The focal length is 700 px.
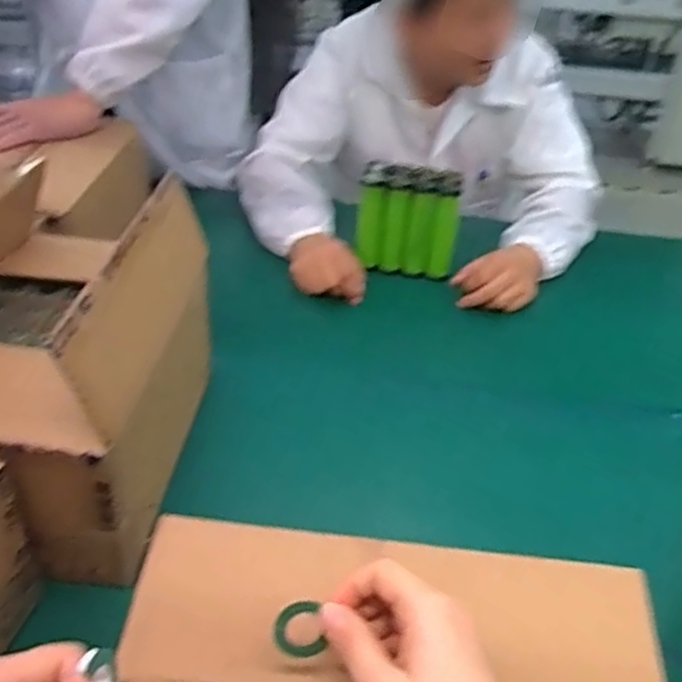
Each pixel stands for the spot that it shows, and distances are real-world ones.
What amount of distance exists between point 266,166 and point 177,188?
1.599 ft

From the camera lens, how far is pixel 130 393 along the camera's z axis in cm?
52.8

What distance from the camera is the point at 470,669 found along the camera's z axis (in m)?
0.31

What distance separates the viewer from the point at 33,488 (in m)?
0.52

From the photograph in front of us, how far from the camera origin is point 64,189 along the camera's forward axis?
2.617 ft

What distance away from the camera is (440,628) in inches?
12.54

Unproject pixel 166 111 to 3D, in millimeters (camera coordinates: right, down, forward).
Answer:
(-269, -354, 1085)

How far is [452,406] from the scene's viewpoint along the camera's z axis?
0.80m

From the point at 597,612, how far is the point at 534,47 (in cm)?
97.4

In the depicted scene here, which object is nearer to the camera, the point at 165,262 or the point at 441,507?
the point at 165,262

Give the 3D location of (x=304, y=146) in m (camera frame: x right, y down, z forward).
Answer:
(-0.059, -0.315, 1.142)

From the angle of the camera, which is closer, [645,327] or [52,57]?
[645,327]

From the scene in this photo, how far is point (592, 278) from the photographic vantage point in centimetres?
101.5

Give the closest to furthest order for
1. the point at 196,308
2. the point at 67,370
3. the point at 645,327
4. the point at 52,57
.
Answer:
the point at 67,370
the point at 196,308
the point at 645,327
the point at 52,57

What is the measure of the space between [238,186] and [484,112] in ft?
1.40

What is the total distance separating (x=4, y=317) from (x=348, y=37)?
2.442 feet

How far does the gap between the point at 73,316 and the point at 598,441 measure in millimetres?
569

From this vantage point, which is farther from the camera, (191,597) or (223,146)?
(223,146)

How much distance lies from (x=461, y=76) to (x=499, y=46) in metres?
0.07

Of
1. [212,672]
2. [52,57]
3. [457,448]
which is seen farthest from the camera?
[52,57]

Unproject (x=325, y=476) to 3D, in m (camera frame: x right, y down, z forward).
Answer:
(-0.016, 0.141, 0.736)

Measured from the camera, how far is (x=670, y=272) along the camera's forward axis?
106.1cm

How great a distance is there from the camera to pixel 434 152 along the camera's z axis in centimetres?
119.0
